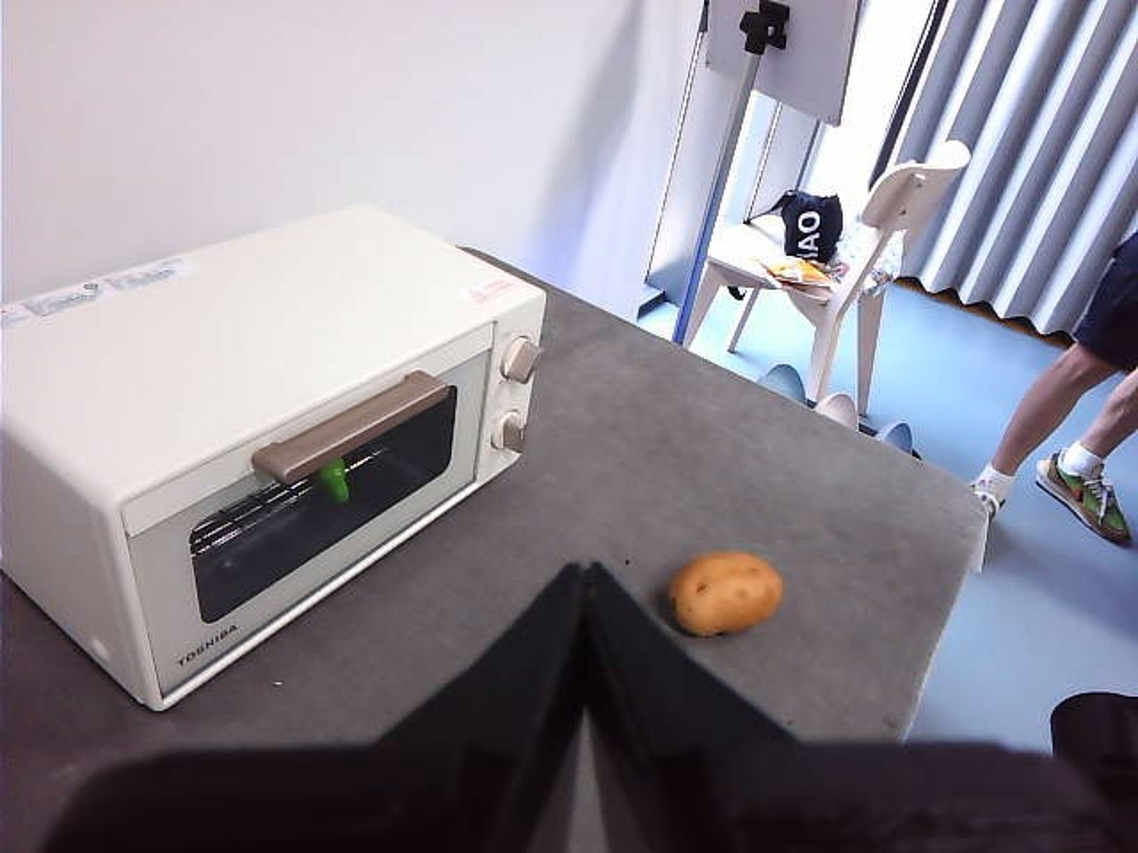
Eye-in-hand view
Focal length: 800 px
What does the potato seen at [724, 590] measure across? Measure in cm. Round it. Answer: 6 cm
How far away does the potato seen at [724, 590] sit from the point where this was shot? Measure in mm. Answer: 623 mm
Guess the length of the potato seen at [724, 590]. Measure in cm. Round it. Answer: 9 cm
